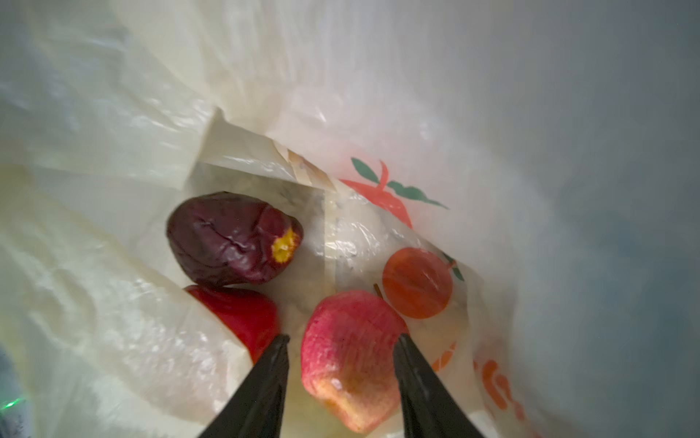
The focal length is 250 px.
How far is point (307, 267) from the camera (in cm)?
18.5
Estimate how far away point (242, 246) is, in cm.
13.4
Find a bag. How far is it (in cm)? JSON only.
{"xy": [125, 341], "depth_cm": 10.7}
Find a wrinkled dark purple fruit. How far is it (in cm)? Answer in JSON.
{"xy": [231, 239], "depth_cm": 13.4}
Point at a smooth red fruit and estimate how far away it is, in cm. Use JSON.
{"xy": [242, 318], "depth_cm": 13.9}
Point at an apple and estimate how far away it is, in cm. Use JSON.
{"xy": [353, 357], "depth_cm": 11.1}
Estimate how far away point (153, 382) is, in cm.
10.9
